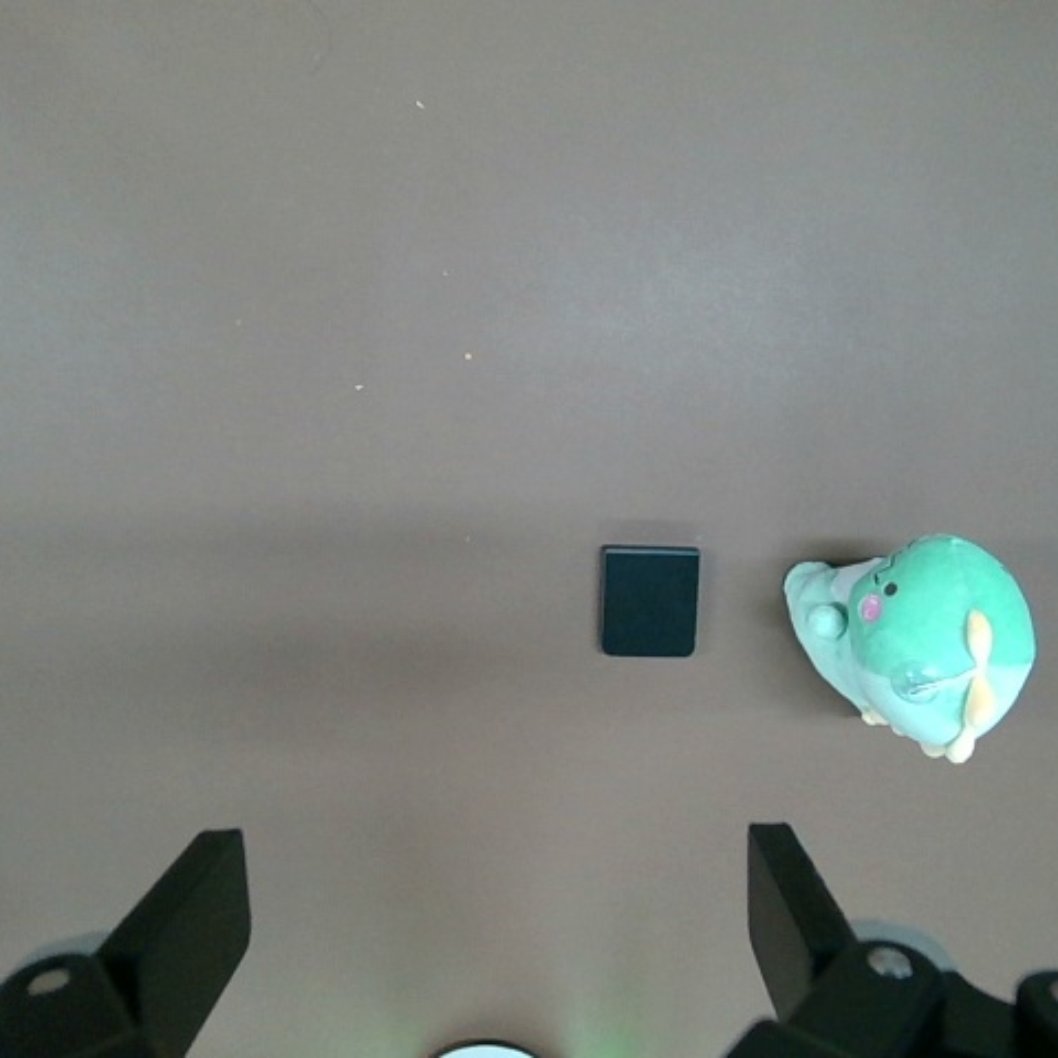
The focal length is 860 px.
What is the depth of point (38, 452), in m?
0.633
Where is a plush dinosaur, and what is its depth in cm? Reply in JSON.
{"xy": [918, 642], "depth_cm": 48.0}
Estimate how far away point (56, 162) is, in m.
0.601
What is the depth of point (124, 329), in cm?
61.9
